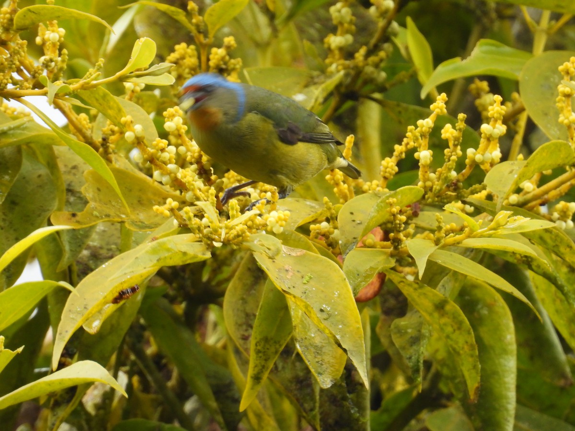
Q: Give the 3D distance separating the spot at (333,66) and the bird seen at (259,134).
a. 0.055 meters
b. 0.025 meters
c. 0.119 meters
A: a
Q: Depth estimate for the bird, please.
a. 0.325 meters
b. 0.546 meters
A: b
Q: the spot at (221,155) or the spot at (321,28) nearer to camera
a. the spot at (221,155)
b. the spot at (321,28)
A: a
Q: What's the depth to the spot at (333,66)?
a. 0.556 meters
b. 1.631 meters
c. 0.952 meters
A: a
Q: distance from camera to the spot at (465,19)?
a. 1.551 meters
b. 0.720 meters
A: b
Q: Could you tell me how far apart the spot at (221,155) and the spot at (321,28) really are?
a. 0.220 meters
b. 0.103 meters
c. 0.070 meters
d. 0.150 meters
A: d
